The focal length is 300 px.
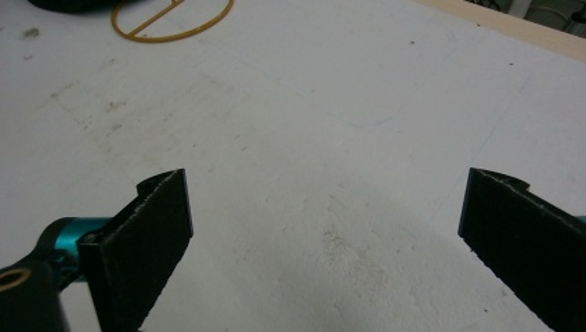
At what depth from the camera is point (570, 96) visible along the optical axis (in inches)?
9.97

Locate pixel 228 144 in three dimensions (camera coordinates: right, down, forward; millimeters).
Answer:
(-53, -19, 252)

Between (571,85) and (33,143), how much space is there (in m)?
0.48

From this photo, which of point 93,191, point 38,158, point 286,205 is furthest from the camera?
point 38,158

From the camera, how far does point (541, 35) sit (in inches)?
11.79

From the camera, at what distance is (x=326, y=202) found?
0.711ft

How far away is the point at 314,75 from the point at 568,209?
0.723ft

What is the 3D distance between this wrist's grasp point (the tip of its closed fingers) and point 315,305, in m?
0.10

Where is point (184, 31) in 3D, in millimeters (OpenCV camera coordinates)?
(-125, -158, 347)

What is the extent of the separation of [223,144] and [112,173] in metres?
0.09

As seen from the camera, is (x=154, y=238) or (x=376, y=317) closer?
(x=154, y=238)

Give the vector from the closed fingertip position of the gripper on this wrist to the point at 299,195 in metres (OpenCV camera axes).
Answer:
(-0.004, 0.013, 0.109)

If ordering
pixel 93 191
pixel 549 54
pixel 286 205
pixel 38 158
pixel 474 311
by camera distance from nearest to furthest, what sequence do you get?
pixel 474 311, pixel 286 205, pixel 93 191, pixel 38 158, pixel 549 54

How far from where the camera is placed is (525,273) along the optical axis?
0.07 meters

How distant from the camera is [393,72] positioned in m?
0.28

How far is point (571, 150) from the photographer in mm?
225

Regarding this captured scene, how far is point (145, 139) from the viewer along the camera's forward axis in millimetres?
263

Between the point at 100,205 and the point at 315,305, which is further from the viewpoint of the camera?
the point at 100,205

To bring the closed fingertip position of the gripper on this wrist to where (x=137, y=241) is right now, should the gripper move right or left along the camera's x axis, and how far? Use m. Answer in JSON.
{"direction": "left", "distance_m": 0.044}

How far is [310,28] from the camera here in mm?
330

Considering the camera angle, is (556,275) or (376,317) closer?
(556,275)

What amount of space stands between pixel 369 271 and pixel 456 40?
0.25m

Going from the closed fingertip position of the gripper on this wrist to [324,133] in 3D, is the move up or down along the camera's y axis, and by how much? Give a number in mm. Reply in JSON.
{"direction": "up", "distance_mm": 36}

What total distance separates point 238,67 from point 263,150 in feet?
0.36

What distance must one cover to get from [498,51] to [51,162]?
1.389 feet

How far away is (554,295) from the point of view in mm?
66

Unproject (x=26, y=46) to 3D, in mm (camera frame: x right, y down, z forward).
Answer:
(-320, -146, 360)
